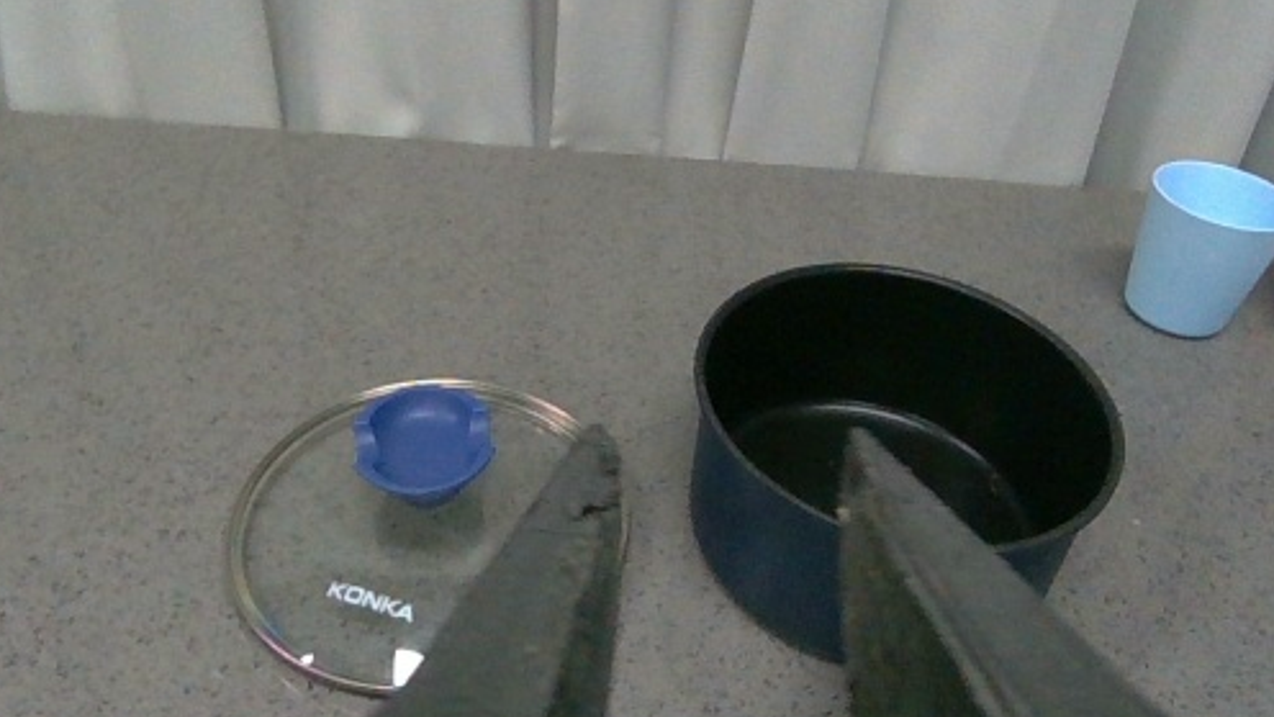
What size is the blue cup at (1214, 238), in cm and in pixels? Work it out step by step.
Real span ≈ 10.3 cm
Edge pixels: (1189, 335), (1233, 169)
Span in the image = √((1233 − 1189)² + (335 − 169)²) = 172 px
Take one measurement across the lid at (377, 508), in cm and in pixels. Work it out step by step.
Real span ≈ 12.6 cm
Edge pixels: (277, 653), (467, 381)
Span in the image = √((467 − 277)² + (653 − 381)²) = 332 px
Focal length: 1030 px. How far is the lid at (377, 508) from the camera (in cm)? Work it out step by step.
Depth = focal length × real span / span in the image = 1030 × 12.6 / 332 = 39.1 cm
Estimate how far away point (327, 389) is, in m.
0.512
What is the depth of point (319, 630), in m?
0.391
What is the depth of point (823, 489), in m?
0.468
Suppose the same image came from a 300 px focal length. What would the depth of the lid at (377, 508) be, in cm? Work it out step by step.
Depth = focal length × real span / span in the image = 300 × 12.6 / 332 = 11.4 cm
